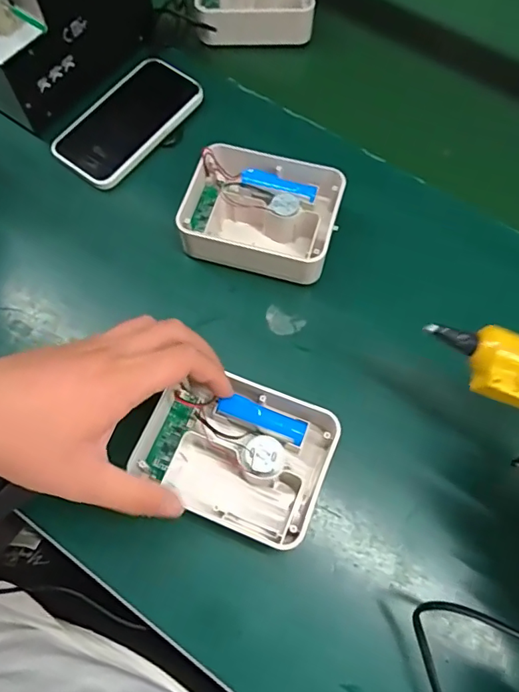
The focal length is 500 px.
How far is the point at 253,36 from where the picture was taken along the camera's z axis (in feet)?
1.827

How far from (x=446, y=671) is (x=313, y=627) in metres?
0.092

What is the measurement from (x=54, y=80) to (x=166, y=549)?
43.0 centimetres

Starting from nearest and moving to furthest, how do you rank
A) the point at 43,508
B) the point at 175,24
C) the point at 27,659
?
the point at 43,508
the point at 27,659
the point at 175,24

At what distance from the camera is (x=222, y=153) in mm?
437

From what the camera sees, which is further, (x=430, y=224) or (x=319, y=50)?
(x=319, y=50)

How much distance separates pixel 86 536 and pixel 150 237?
26.1cm

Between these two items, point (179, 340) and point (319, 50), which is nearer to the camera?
point (179, 340)

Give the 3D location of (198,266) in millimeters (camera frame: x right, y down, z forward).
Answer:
(-55, -71, 450)

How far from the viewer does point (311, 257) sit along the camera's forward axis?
401 millimetres

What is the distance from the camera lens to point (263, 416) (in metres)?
0.369

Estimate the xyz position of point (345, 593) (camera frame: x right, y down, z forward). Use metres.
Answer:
(0.060, 0.172, 0.350)

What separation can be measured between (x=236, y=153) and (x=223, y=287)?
0.385ft

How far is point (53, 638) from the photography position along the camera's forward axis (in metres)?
0.415

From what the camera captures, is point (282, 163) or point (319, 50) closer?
point (282, 163)

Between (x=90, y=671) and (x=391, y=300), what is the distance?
409 millimetres

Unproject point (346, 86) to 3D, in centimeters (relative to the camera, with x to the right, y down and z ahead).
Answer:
(10.3, -30.6, 59.1)

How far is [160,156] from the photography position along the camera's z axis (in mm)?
494

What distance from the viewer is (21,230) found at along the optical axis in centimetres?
47.1

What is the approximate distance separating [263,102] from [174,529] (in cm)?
42.5

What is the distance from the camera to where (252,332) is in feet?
1.386

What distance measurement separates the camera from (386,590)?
13.79 inches

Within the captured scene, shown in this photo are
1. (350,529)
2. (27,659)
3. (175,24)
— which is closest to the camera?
(350,529)
